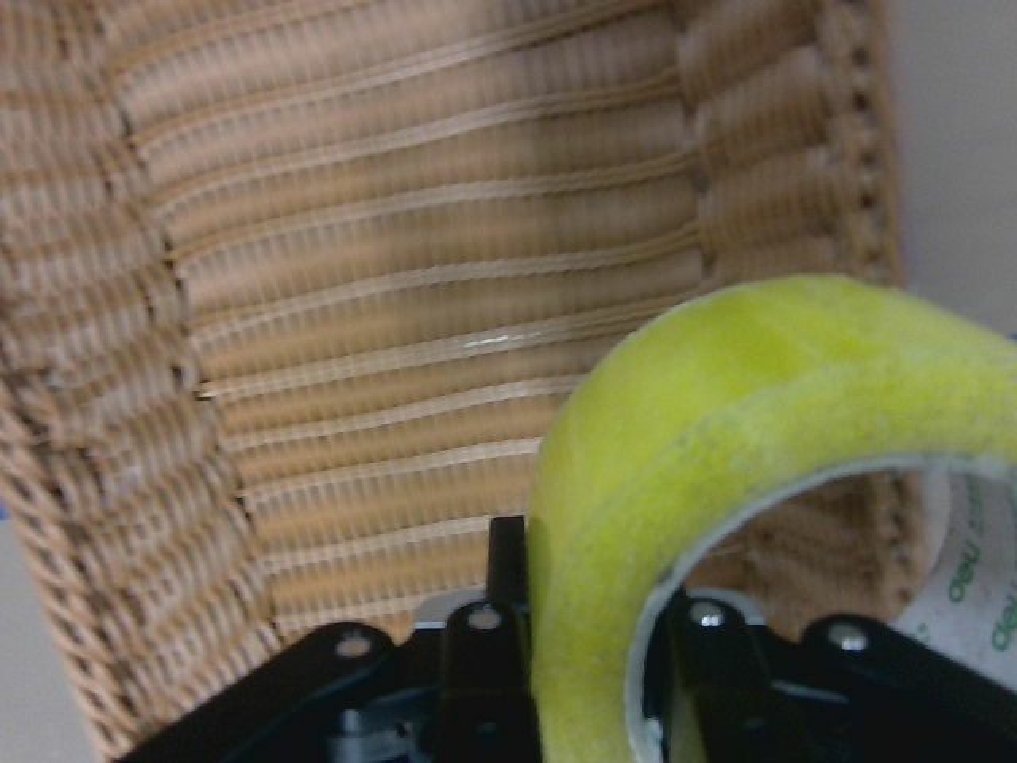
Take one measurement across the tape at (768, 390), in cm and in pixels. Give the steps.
True size ≈ 8.1 cm
Edges: (534, 634), (943, 313)
Size in pixels = √((943 − 534)² + (634 − 313)²) = 520 px
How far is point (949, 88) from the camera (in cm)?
23.7
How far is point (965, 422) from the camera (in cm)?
10.2
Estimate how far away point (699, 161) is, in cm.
23.7
